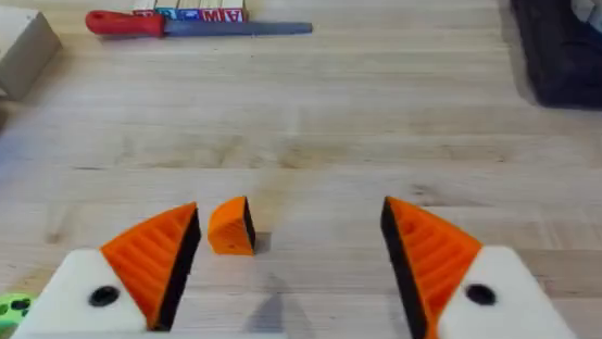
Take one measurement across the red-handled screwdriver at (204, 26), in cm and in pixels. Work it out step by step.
Physical size ≈ 30.7 cm
Opposite edges: (86, 22), (312, 30)
Size in pixels = √((312 - 86)² + (30 - 22)²) = 226 px
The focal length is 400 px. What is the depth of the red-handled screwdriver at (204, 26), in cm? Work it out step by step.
Distance from the camera = focal length · physical size / size in pixels = 400 · 30.7 / 226 = 54.3 cm
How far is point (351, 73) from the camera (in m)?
0.509
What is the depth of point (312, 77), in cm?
50.8
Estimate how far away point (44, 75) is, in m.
0.526
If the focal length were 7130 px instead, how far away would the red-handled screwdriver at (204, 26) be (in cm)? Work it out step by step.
Distance from the camera = focal length · physical size / size in pixels = 7130 · 30.7 / 226 = 968.5 cm
